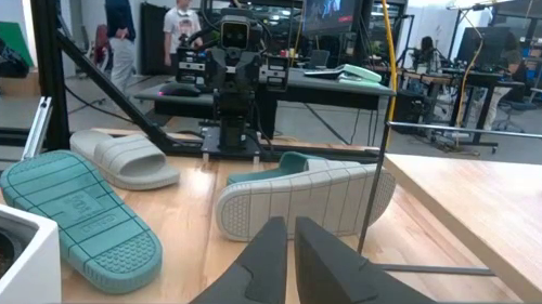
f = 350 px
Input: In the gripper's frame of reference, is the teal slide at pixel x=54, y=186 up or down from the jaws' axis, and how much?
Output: Down 11.2cm
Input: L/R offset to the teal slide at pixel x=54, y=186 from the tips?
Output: Left 25.8cm
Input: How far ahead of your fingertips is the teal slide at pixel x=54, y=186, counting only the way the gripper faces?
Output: 28.8cm
